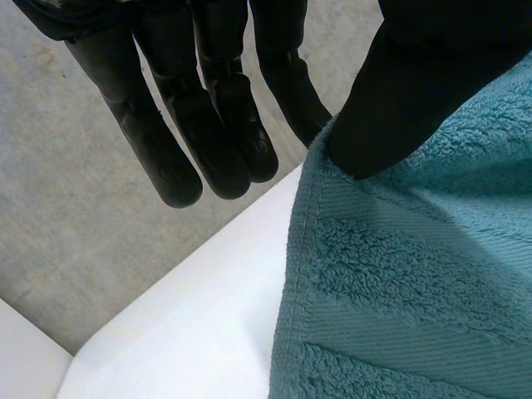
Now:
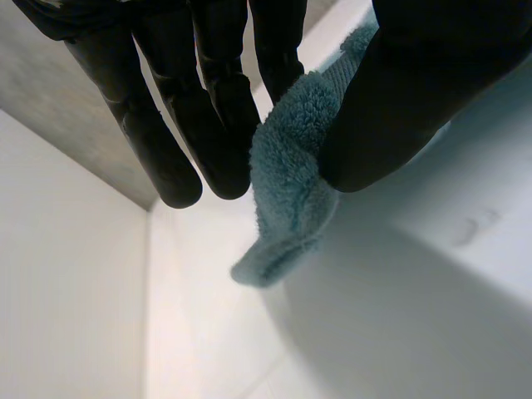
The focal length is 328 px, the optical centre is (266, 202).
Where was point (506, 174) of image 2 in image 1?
out of view
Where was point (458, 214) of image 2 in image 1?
out of view
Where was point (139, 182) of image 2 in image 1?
[70, 320]
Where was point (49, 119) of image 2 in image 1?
out of view
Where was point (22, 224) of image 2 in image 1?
out of view
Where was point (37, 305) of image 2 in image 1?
out of view
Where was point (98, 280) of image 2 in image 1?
out of view
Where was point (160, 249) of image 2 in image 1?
out of view
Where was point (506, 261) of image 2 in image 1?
out of view
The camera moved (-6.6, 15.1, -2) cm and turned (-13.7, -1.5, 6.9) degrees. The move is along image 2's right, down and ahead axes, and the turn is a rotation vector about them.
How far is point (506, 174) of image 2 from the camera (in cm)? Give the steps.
Same point in image 1: out of view, so can't triangulate
Depth ≈ 16.1 cm
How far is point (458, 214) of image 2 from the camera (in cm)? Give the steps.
Same point in image 1: out of view, so can't triangulate
Depth ≈ 16.7 cm
